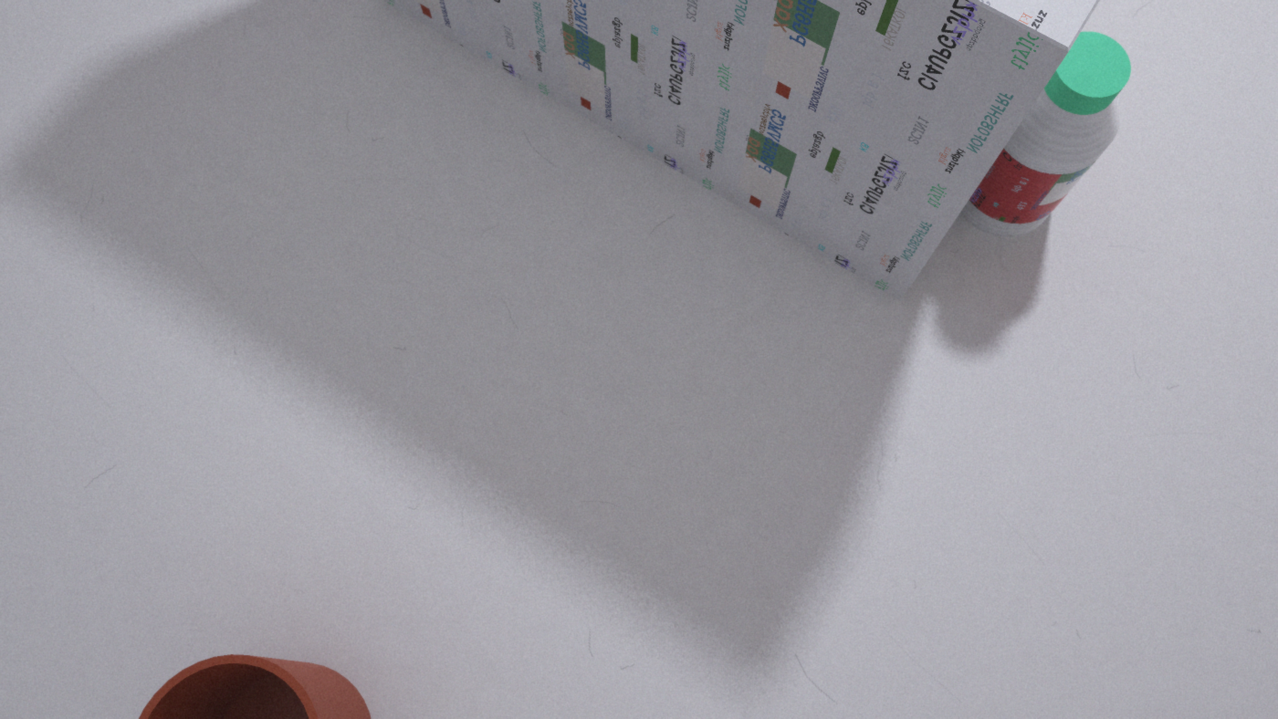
The distance from the camera to the bottle near (1054, 140) is 44 centimetres.
The spot at pixel (908, 208) appears at a camera distance of 43 centimetres.
Along the depth axis, the spot at pixel (10, 487) lies beyond the spot at pixel (750, 48) by 7 centimetres.
The spot at pixel (730, 246) is at a depth of 51 centimetres.
The spot at pixel (624, 119) appears at a camera distance of 51 centimetres.
